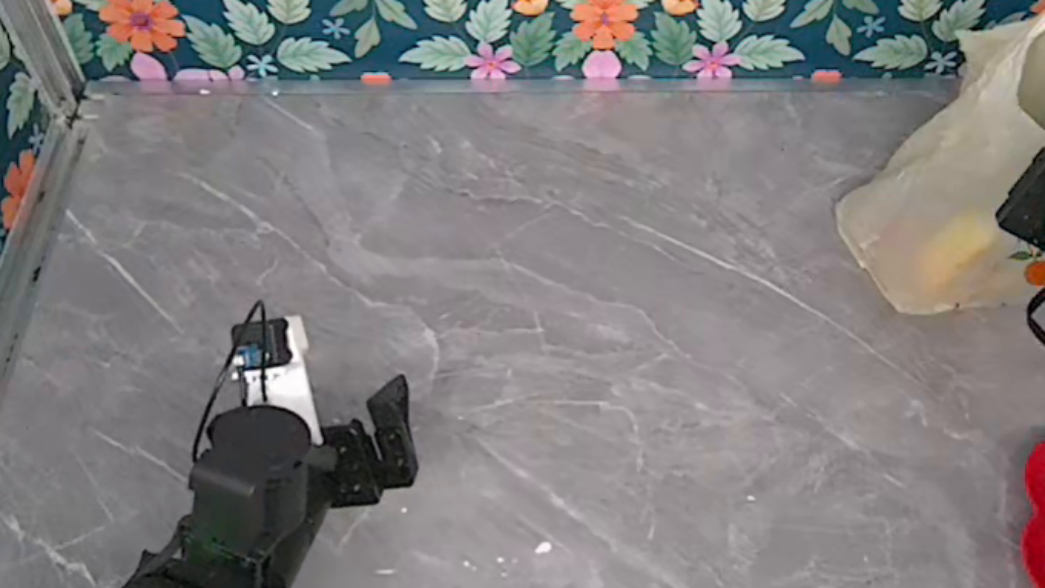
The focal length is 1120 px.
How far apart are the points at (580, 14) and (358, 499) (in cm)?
60.4
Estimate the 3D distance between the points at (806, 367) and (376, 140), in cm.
50.0
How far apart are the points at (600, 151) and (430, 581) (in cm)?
47.6
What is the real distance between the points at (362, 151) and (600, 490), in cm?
44.4
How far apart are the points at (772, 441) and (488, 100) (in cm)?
47.8
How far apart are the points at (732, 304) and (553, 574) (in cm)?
31.2
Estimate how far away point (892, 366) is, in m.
1.017
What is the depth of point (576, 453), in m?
0.961
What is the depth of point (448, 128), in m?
1.201
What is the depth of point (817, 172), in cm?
116.2
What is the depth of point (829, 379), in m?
1.007
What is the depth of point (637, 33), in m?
1.214
